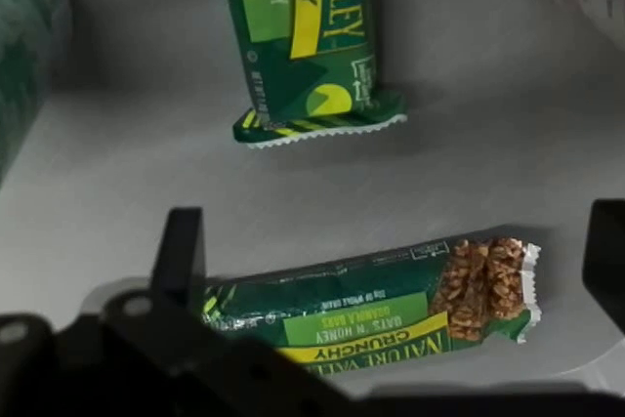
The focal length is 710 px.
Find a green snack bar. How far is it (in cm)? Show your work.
Location: (408, 303)
Edges: (366, 256), (384, 363)
Apparent size = √((384 − 366)² + (363 − 256)²) = 109 px
True size ≈ 4.2 cm
Depth = focal length × true size / apparent size = 710 × 4.2 / 109 = 27.4 cm
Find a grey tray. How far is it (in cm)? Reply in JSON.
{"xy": [548, 129], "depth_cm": 25.4}
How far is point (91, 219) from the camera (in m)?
0.268
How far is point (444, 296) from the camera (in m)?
0.259
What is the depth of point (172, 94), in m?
0.245
